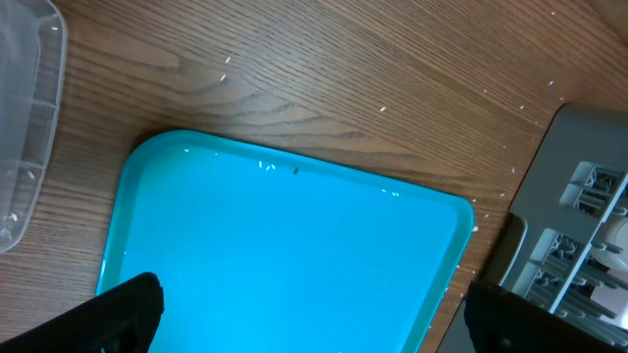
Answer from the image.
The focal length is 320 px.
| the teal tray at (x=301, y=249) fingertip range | 25.1 cm. |
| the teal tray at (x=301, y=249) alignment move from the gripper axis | 1.5 cm to the left, 14.8 cm down. |
